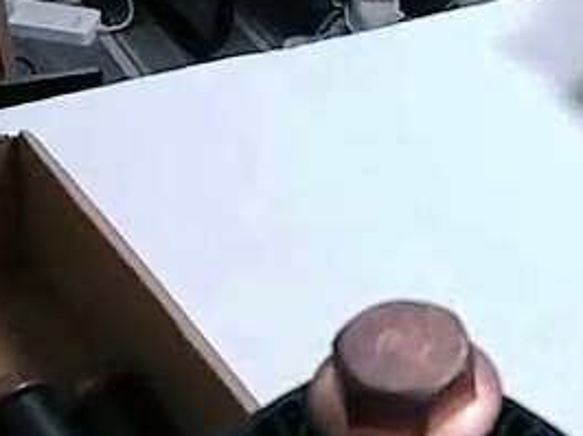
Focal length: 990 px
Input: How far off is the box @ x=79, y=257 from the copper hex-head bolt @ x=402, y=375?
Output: About 8 in.
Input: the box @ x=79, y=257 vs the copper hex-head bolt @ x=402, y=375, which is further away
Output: The box.
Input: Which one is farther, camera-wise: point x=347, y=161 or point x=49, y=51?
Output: Point x=49, y=51.
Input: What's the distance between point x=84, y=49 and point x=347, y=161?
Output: About 44 in.
